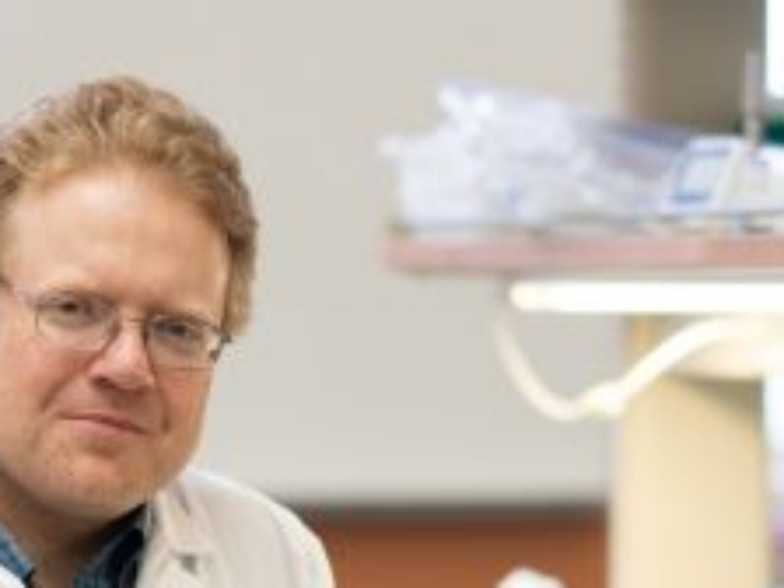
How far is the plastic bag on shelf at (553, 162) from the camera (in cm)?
306.8
